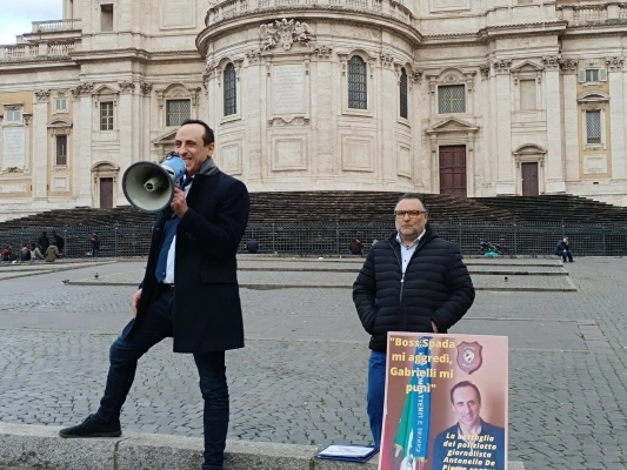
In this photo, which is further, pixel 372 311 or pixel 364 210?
pixel 364 210

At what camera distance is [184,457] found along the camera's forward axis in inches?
187

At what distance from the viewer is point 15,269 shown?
25.9 m

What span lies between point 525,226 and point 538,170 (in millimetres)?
12018

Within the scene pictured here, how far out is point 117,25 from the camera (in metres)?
46.8

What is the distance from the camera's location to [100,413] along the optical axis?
16.3 feet

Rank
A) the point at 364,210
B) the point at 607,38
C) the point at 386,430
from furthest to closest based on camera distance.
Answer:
the point at 607,38
the point at 364,210
the point at 386,430

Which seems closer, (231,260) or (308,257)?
(231,260)

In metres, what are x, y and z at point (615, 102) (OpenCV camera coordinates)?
(17.41, -7.62, 42.12)

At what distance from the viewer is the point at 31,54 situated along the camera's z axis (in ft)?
163

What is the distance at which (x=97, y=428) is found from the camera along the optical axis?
4951 mm

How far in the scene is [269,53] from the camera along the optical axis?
39.2 m

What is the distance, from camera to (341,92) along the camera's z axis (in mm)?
39409

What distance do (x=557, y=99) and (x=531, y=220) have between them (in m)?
9.99

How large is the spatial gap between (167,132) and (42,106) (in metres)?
8.92

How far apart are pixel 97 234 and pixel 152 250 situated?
29.1 metres

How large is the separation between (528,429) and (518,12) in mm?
40772

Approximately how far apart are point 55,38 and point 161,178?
52823 mm

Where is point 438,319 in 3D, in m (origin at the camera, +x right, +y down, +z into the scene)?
(0.76, 0.51, 4.50)

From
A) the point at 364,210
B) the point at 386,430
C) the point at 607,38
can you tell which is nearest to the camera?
the point at 386,430

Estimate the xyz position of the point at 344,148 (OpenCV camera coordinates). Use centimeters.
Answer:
(163, -458, 3937)

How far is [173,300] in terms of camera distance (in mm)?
4536

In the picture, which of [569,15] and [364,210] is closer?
[364,210]
